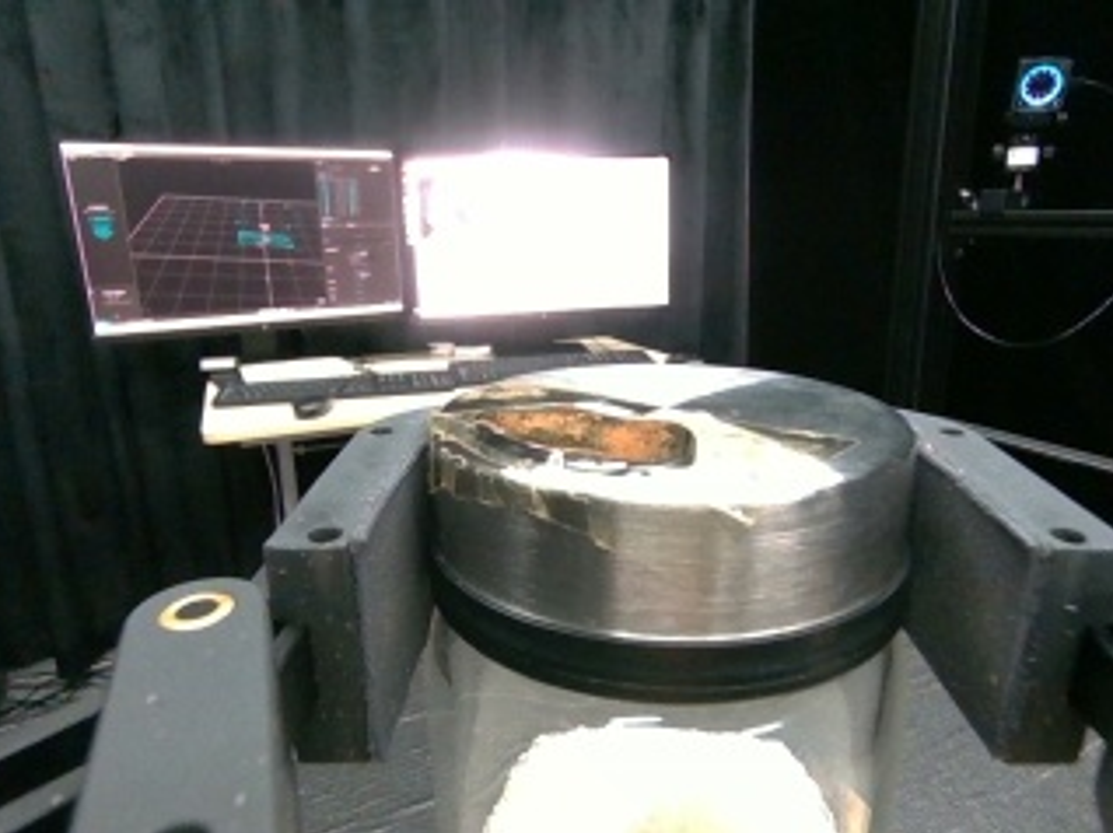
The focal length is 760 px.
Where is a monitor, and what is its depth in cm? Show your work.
Location: (239, 236)
Endpoints: (228, 150), (238, 332)
Span in pixels = sqrt((238 - 228)^2 + (332 - 150)^2) = 182 px
Physical span: about 38.8 cm
Depth = focal length * physical span / span in pixels = 760 * 38.8 / 182 = 162.0 cm
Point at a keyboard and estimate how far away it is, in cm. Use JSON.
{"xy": [264, 393], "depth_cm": 155.2}
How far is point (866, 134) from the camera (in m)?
1.36
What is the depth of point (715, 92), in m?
2.19
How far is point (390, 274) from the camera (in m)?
1.84
